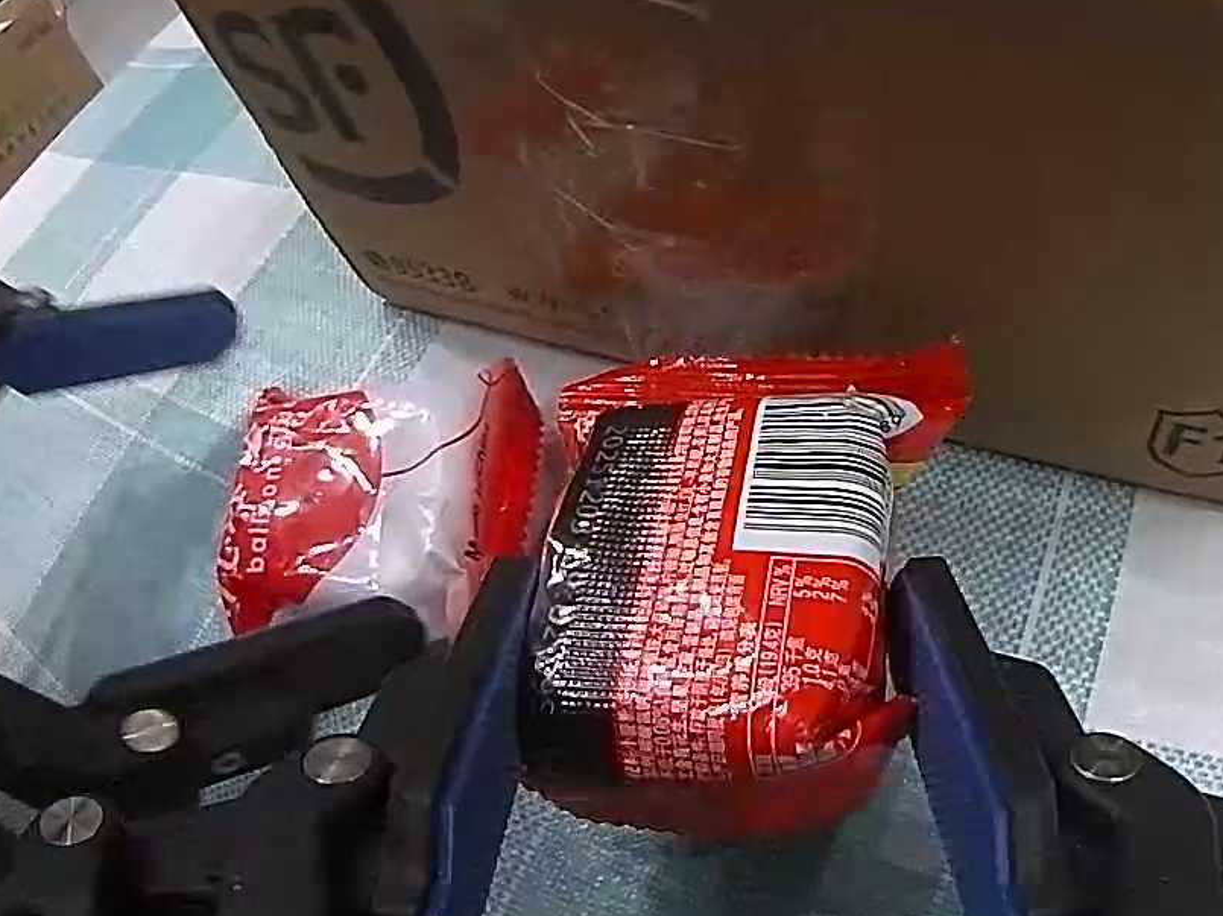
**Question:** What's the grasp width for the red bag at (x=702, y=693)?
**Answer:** 4.2 cm

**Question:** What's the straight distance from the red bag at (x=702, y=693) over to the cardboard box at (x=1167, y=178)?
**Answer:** 8.1 cm

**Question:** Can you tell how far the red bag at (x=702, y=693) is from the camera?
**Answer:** 9.9 cm

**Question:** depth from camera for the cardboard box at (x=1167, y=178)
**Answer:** 10.2 cm

